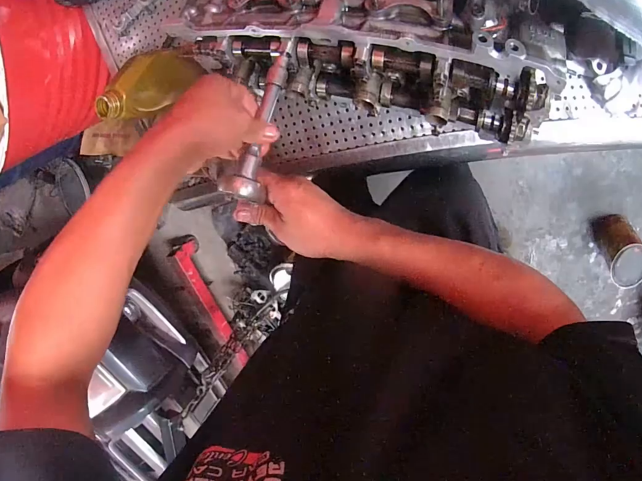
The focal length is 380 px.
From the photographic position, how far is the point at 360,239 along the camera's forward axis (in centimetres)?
36.1

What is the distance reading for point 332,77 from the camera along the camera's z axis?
1.539 ft

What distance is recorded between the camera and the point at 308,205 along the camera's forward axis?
370mm

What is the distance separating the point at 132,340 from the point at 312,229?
3.788ft

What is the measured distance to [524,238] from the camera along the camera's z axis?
120.8 centimetres

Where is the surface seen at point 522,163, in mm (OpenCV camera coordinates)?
(654, -249, 1078)

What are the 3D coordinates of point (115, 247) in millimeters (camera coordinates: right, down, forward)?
(-145, 4, 241)

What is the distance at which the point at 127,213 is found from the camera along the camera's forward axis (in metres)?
0.247

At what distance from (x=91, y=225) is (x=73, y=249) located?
2.2 centimetres

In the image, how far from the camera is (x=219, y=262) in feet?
5.663

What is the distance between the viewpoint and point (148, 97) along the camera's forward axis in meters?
0.489

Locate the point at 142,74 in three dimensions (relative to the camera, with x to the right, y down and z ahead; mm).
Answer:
(-252, -253, 479)

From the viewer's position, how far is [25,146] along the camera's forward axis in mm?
651

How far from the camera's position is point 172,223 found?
1.726m
